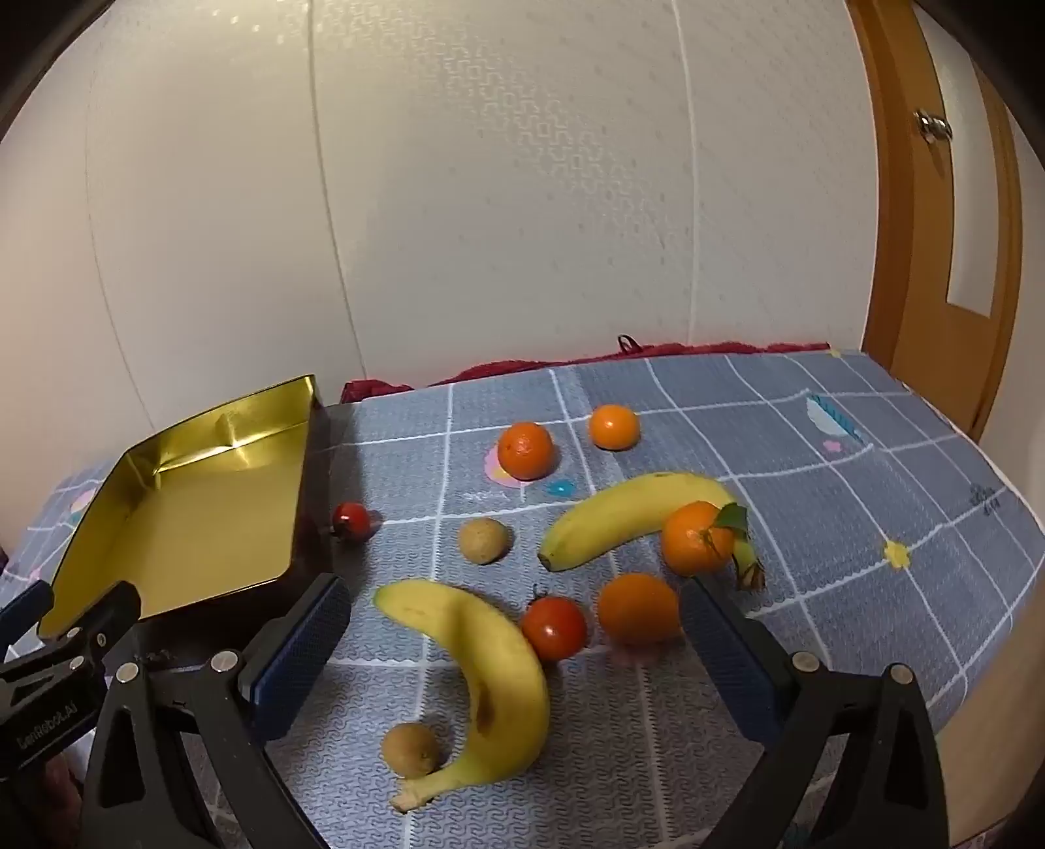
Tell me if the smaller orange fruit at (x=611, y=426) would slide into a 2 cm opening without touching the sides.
no
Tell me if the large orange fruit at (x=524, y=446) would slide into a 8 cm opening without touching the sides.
yes
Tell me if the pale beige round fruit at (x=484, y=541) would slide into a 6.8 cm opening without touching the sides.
yes
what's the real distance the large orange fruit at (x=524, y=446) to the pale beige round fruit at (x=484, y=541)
7.8 cm
